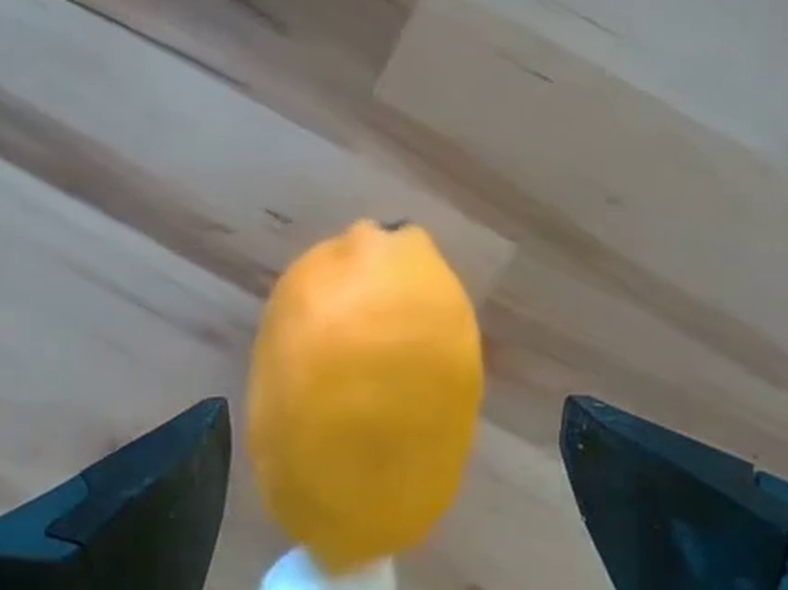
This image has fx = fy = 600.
Edge to edge, the orange lemon spans five centimetres.
At its longest, the orange lemon measures roughly seven centimetres.
